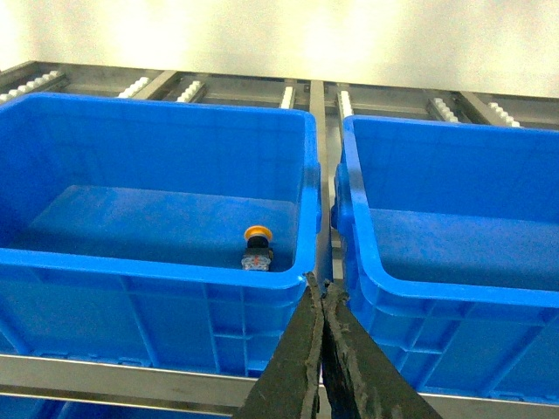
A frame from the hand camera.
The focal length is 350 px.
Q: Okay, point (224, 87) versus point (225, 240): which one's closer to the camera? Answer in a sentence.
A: Of point (224, 87) and point (225, 240), the shallower in depth is point (225, 240).
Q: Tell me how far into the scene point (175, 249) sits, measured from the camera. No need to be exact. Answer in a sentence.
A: The estimated depth of point (175, 249) from the camera is 51 cm.
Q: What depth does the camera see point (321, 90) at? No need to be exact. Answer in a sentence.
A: The image puts point (321, 90) at a depth of 102 cm.
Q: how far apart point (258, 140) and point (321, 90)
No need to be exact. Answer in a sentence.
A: The 3D distance between point (258, 140) and point (321, 90) comes to 58 cm.
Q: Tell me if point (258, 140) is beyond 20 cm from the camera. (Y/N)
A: Y.
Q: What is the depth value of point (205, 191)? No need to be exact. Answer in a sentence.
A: The distance between the lens and point (205, 191) is 59 cm.
